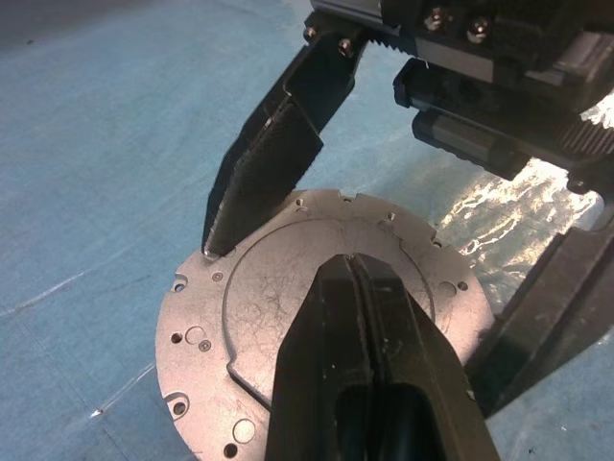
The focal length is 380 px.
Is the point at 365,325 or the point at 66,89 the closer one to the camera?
the point at 365,325

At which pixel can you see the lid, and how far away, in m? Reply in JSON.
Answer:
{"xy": [258, 327], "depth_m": 0.102}

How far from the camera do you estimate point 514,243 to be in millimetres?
173

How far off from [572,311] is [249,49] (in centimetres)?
29.9

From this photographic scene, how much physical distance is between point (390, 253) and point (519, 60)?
6.1 centimetres

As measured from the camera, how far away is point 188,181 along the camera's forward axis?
0.201 metres

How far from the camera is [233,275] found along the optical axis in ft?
0.373

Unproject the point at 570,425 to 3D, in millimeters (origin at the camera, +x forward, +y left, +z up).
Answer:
(123, -85, -64)

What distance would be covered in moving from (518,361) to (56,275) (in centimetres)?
17.6

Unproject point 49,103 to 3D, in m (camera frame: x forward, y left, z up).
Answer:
(0.252, 0.179, 0.087)

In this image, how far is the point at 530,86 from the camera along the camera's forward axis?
80mm

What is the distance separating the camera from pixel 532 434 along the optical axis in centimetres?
12.1

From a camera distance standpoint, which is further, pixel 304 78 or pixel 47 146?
pixel 47 146

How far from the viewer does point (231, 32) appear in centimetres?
32.5

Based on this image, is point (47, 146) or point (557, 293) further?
point (47, 146)

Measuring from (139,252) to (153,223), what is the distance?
18 mm

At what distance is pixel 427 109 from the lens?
0.378 feet

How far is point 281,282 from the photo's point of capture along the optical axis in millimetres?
110
